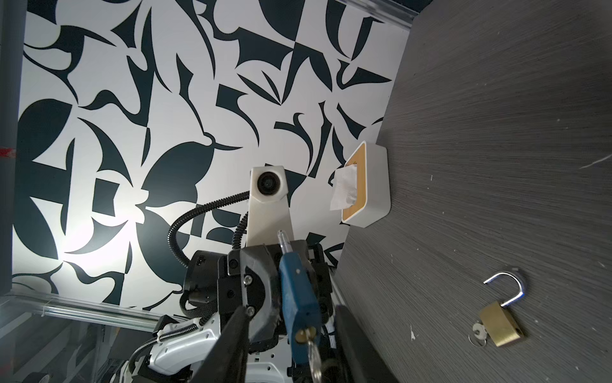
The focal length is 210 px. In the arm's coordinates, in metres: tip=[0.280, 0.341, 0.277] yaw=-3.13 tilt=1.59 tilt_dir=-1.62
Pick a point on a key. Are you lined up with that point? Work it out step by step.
Key: at (313, 351)
Where the gripper would land if lowered straight down: (293, 317)
Gap right in the picture ≈ -0.008 m (as if seen from straight overhead; perspective puts the point's pixel right of the landing spot)
Gap up in the picture ≈ -0.007 m
Picture right, in the arm's axes = (cos(yaw), sin(yaw)) = (cos(-3.13), sin(-3.13)) = (-1.000, -0.012)
Picture up, in the arm's axes = (-sin(yaw), cos(yaw)) = (0.012, -1.000)
Move = gap right × picture right + gap up × picture up = -0.008 × (-1.000, -0.012) + (-0.007) × (0.012, -1.000) = (0.008, 0.007) m
Target = tip + move = (0.280, 0.341) + (0.008, 0.007) = (0.288, 0.348) m
Length of the move = √(0.008² + 0.007²) = 0.011 m
Lined up (within 0.02 m)? 0.011 < 0.02, so yes
